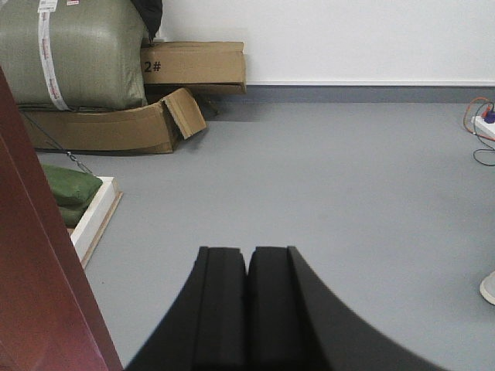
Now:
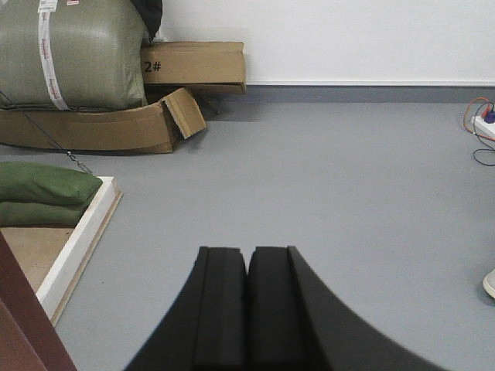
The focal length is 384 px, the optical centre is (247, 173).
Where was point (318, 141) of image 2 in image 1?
[318, 141]
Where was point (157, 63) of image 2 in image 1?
[157, 63]
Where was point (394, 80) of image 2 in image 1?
[395, 80]
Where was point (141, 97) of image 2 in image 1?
[141, 97]
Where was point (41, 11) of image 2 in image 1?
[41, 11]
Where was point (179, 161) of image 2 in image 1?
[179, 161]
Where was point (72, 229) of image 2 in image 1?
[72, 230]
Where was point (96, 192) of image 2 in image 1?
[96, 193]
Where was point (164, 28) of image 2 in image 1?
[164, 28]
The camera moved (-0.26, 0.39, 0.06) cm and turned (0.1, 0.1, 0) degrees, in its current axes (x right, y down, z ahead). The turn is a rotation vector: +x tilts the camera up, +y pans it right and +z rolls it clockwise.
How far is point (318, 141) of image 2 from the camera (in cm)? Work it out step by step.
Same point in image 1: (318, 141)
Lens distortion: small
Without the rotation = (318, 141) rotated by (-0.1, -0.1, 0) degrees = (317, 142)
Parallax in x = 317 − 318 = -1 px, too small to triangulate
Depth by eye ≈ 190.7 cm
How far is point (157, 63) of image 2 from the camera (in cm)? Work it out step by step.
Same point in image 1: (157, 63)
Lens distortion: small
Without the rotation = (157, 63) rotated by (-0.1, -0.1, 0) degrees = (156, 64)
Parallax in x = 156 − 157 = -1 px, too small to triangulate
Depth by eye ≈ 188.1 cm
